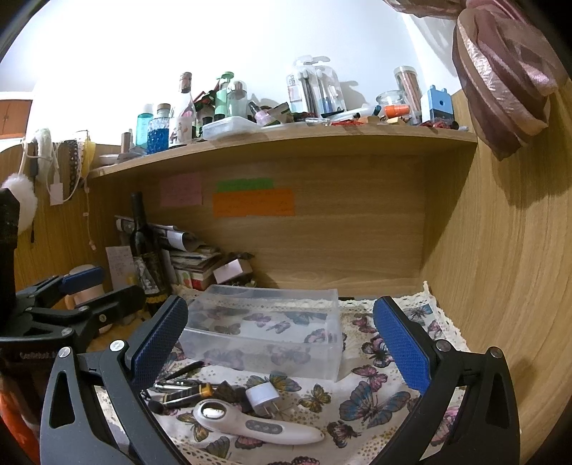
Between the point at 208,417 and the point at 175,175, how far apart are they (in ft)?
1.844

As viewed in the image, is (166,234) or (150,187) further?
(150,187)

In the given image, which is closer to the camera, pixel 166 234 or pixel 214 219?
pixel 166 234

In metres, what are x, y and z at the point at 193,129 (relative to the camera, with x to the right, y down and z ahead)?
(-0.157, -0.195, 0.344)

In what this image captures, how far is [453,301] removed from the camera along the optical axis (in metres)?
0.292

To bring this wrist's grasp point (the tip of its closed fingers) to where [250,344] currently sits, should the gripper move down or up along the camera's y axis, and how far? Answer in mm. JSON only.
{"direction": "down", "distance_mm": 110}

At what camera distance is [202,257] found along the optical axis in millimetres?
468

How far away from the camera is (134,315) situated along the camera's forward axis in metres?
0.440

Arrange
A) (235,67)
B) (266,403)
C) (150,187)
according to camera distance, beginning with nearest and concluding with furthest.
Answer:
(266,403)
(235,67)
(150,187)

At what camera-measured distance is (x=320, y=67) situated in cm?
37.8

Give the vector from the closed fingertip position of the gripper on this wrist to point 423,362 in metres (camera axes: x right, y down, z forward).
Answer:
(0.050, 0.008, -0.072)

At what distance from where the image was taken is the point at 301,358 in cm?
26.3

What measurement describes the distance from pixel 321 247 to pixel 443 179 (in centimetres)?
31.6

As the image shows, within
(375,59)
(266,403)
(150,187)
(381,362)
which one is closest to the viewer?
(266,403)

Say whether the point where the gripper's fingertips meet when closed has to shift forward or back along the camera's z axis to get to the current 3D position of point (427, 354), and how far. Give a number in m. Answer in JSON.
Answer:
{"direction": "back", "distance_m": 0.071}

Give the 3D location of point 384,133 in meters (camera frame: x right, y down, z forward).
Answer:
(0.134, -0.134, 0.239)

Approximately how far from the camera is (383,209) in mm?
462

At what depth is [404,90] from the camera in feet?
1.095

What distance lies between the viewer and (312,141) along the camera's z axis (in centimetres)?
28.5

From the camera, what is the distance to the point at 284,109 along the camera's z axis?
0.246 m

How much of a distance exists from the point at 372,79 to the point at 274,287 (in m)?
0.593

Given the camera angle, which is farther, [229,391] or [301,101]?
[301,101]

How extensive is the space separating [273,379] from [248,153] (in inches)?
14.58

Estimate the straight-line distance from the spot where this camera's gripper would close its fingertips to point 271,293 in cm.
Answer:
30.0

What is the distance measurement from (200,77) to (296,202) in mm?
469

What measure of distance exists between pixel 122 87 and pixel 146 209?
0.534 meters

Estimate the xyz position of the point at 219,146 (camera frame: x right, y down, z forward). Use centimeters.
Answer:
(-8.6, -12.9, 28.5)
